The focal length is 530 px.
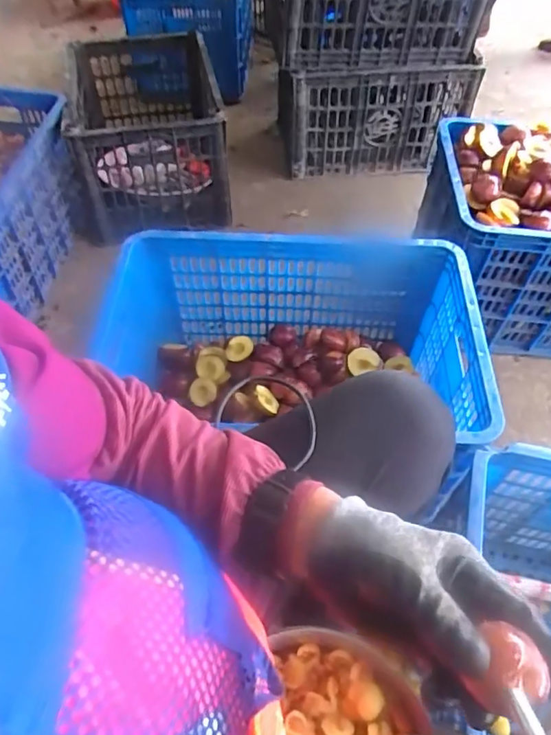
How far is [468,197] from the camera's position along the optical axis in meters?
0.947

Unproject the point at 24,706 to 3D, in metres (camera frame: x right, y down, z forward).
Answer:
(-0.091, 0.123, 0.191)

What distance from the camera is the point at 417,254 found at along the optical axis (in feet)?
2.783

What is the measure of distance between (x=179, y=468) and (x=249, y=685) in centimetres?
14.3

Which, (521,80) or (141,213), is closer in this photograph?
(141,213)

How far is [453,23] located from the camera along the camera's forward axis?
1.243 meters

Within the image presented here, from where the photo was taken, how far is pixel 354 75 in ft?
4.274

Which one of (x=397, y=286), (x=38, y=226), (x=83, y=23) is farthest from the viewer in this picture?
(x=83, y=23)

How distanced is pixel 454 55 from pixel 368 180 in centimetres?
35.1

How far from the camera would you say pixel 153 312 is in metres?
1.008

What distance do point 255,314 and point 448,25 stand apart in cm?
88.2

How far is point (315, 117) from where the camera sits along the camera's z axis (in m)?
1.375

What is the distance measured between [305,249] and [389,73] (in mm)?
756

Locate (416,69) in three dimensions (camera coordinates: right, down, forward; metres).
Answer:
(0.345, -0.729, 1.288)

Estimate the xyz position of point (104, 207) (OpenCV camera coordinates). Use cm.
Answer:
(-39.0, -36.3, 119.8)

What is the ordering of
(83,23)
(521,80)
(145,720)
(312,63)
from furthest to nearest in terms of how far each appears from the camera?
(521,80), (83,23), (312,63), (145,720)

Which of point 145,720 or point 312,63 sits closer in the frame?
point 145,720

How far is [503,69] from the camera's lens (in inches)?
83.93

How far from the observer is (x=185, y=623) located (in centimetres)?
27.8

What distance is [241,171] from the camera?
5.008 ft

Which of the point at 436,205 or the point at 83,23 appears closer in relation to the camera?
the point at 436,205

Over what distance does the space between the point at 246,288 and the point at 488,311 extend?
49.4 centimetres

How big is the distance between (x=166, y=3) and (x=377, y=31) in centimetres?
60.5
